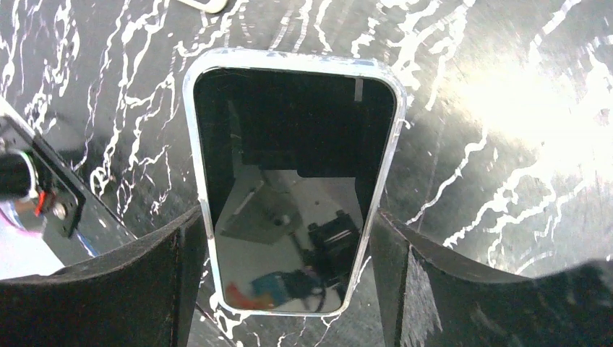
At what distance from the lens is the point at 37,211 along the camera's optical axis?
410 mm

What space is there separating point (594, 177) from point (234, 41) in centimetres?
25.5

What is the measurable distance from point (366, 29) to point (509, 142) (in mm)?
113

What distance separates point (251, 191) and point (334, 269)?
0.06m

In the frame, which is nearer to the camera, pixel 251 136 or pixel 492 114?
pixel 251 136

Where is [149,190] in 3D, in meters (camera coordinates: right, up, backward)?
(-0.161, -0.014, -0.320)

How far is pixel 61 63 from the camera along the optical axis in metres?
0.36

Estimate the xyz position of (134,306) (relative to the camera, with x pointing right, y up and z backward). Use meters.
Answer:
(-0.042, -0.032, -0.076)

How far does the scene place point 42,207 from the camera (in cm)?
40.6

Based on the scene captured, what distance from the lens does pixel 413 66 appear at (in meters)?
0.20

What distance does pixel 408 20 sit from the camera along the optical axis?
19.5cm

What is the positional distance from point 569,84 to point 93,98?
0.41m

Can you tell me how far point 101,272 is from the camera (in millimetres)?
70

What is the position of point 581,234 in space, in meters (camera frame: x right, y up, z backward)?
(0.152, -0.032, -0.172)

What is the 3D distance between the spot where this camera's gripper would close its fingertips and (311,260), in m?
0.03

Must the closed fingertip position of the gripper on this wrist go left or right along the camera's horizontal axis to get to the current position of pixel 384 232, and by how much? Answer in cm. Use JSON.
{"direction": "right", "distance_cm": 3.7}

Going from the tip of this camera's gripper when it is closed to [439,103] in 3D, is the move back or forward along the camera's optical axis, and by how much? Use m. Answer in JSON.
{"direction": "forward", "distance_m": 0.045}

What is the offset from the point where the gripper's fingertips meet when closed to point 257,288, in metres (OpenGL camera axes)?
(-0.018, -0.040, -0.012)

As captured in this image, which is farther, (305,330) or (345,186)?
(305,330)

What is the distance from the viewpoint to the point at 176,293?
101 millimetres

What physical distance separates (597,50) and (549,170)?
0.210 ft

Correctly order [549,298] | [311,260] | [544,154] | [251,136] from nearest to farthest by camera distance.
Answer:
[549,298] < [251,136] < [311,260] < [544,154]

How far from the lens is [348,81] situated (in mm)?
100

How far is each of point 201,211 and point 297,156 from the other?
0.05 m

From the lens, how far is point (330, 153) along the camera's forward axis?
0.381 ft

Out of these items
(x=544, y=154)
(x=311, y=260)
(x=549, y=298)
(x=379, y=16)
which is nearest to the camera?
(x=549, y=298)

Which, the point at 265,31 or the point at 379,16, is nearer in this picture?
the point at 379,16
